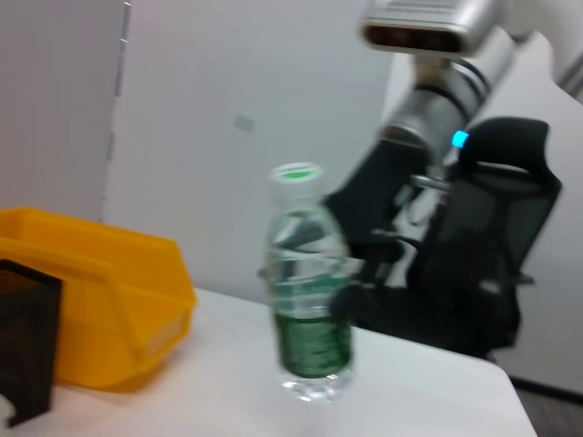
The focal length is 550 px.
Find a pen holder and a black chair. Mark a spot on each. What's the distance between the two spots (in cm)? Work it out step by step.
Pen holder: pixel (23, 341), depth ~ 41.1 cm
Black chair: pixel (493, 247), depth ~ 212.8 cm
Difference in the image plane ~ 98.4 cm
Depth difference = 212.8 - 41.1 = 171.7 cm
Total distance = sqrt(difference in the image plane**2 + depth difference**2) = sqrt(98.4**2 + 171.7**2) = 197.9 cm
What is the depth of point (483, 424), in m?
0.577
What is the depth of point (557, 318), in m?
2.693
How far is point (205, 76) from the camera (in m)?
0.830
